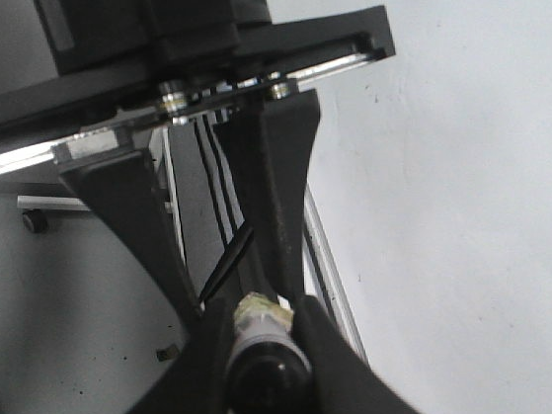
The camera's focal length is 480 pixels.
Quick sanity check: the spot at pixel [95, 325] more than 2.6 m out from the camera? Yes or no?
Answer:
no
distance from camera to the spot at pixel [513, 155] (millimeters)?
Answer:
I'd estimate 269 mm.
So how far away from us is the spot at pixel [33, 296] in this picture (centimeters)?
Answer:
That's 112.3 cm.
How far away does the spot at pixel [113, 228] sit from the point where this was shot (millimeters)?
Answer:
131 mm.
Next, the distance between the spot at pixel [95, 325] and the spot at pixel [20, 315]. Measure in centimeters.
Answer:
Roughly 16.2 cm in a straight line.
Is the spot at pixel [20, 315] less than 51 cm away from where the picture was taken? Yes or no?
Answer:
no
